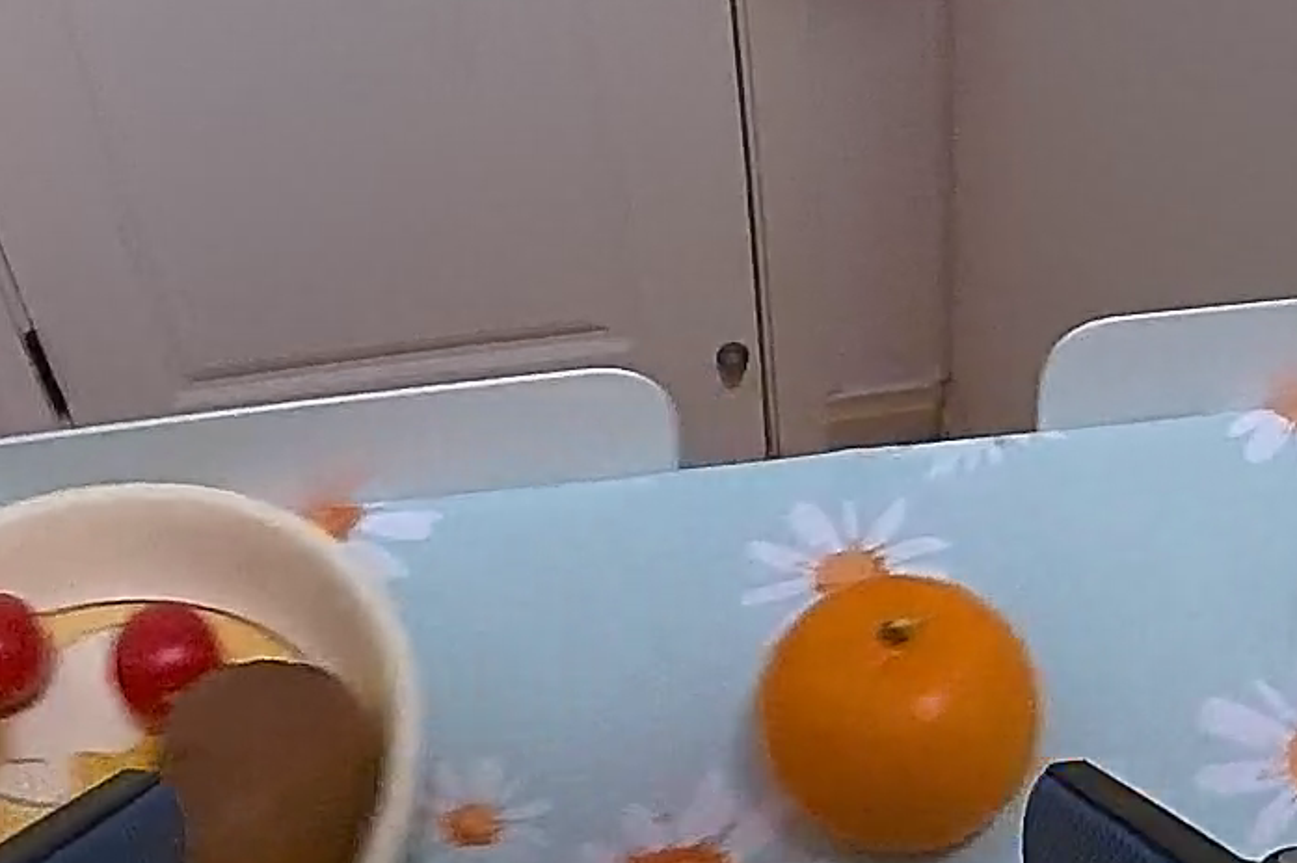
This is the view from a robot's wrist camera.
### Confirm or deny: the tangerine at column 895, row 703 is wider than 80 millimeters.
No

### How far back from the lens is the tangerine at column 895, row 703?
27.0 centimeters

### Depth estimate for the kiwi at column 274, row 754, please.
28.4 centimeters

